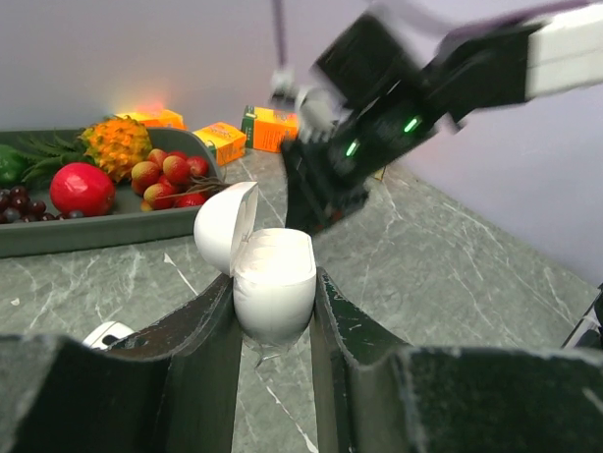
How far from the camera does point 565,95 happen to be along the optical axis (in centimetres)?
67.2

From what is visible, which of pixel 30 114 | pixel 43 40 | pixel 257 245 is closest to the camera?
pixel 257 245

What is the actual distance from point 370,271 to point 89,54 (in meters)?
0.577

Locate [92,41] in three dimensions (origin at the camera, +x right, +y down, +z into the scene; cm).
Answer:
(-34.0, -30.1, 61.6)

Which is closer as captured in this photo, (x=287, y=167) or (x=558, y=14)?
(x=558, y=14)

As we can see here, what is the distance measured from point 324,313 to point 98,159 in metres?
0.586

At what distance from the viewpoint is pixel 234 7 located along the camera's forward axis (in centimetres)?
72.0

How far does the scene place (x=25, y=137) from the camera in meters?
0.589

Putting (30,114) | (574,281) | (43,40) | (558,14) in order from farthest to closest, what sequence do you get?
1. (574,281)
2. (30,114)
3. (43,40)
4. (558,14)

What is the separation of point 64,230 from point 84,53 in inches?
13.14

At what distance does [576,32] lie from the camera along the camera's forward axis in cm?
26.8

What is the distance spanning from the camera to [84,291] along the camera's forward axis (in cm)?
45.7

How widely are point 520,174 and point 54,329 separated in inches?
32.14

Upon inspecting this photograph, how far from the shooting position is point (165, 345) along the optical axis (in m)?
0.073

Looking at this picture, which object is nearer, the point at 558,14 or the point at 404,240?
the point at 558,14

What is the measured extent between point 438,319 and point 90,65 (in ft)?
2.245

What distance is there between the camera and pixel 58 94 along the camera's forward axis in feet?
2.068

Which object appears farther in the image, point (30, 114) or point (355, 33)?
point (30, 114)

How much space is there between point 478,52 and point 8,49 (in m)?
0.638

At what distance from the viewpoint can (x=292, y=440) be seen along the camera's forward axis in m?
0.372

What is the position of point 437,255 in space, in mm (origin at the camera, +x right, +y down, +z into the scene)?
(232, 50, 659)

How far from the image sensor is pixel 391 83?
1.042 feet

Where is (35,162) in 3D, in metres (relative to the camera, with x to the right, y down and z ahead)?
(-0.392, -0.094, 0.555)
